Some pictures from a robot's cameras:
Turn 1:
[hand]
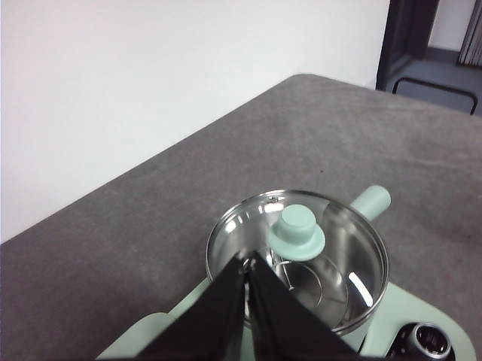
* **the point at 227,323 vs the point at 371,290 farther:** point at 371,290
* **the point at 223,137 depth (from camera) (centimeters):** 72
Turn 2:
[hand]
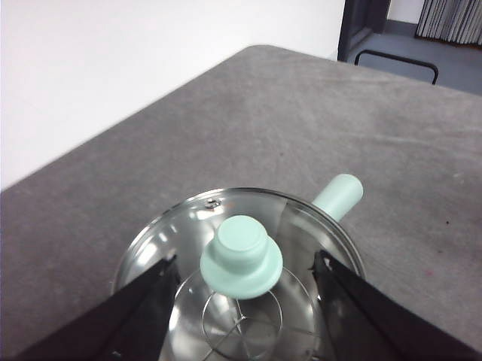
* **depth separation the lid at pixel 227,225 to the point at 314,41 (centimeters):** 99
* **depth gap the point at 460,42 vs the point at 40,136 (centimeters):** 227
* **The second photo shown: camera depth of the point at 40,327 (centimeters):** 34
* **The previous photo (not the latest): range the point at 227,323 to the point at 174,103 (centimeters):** 63
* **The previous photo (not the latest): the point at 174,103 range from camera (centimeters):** 67
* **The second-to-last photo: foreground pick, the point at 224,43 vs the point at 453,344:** point at 453,344
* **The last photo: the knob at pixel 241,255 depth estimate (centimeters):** 19
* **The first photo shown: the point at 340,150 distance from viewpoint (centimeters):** 68
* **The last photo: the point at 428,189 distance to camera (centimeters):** 49
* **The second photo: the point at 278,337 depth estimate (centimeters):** 25
